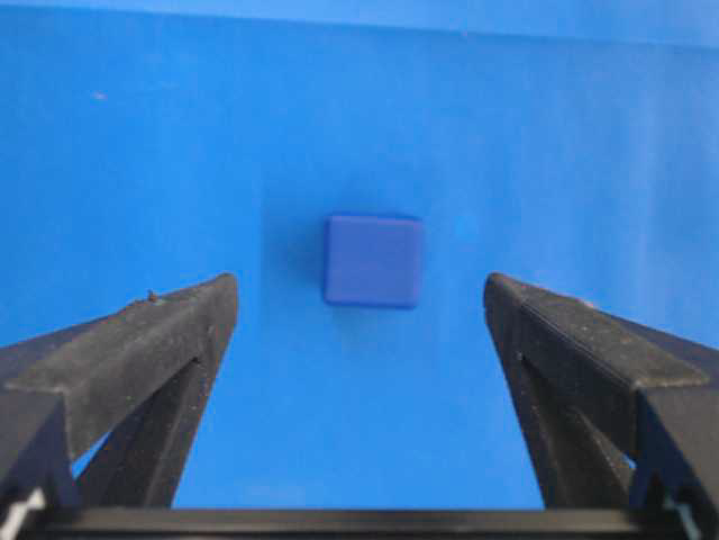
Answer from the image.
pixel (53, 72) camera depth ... 0.325 m
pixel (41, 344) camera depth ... 0.111 m
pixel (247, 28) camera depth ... 0.328 m
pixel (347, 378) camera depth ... 0.339 m
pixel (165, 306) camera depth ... 0.135 m
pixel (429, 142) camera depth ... 0.334 m
